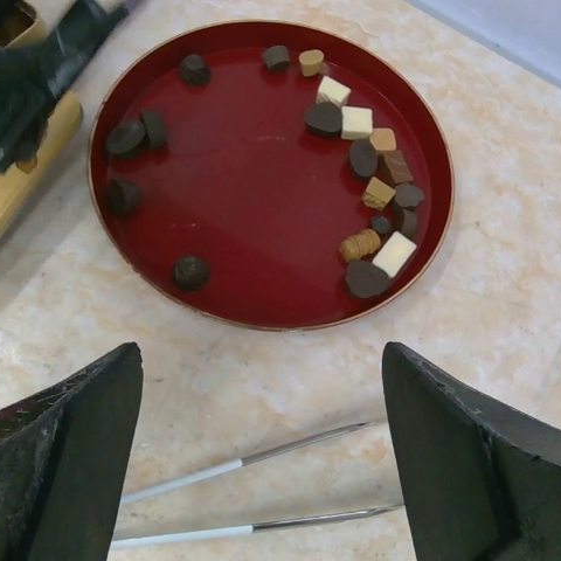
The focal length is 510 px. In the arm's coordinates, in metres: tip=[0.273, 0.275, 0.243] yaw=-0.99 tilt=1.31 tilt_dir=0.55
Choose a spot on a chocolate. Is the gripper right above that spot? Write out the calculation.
Chocolate: at (365, 152)
Where the gripper would land: (233, 450)
Offset right in the picture: about 0.103 m
Offset up in the picture: about 0.242 m
Picture right, in the arm's axes = (cos(yaw), sin(yaw)) = (cos(-0.99), sin(-0.99)) = (0.549, -0.836)
Picture up, in the arm's axes = (-sin(yaw), cos(yaw)) = (0.836, 0.549)
Move = offset right * picture right + offset up * picture up = 0.103 * (0.549, -0.836) + 0.242 * (0.836, 0.549) = (0.259, 0.047) m
Goal = tip + move = (0.273, 0.275) + (0.259, 0.047) = (0.532, 0.322) m
Length of the move = sqrt(0.259^2 + 0.047^2) = 0.263 m
Lined up (within 0.02 m)? 0.263 >= 0.02, so no
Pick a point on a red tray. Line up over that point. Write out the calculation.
Red tray: at (248, 187)
Where the gripper would land: (233, 450)
Offset right in the picture: about 0.004 m
Offset up in the picture: about 0.212 m
Picture right, in the arm's axes = (cos(yaw), sin(yaw)) = (cos(-0.99), sin(-0.99)) = (0.549, -0.836)
Picture up, in the arm's axes = (-sin(yaw), cos(yaw)) = (0.836, 0.549)
Move = offset right * picture right + offset up * picture up = 0.004 * (0.549, -0.836) + 0.212 * (0.836, 0.549) = (0.179, 0.113) m
Goal = tip + move = (0.273, 0.275) + (0.179, 0.113) = (0.452, 0.388) m
Length of the move = sqrt(0.179^2 + 0.113^2) = 0.212 m
Lined up to begin with (within 0.02 m)? 0.212 >= 0.02, so no
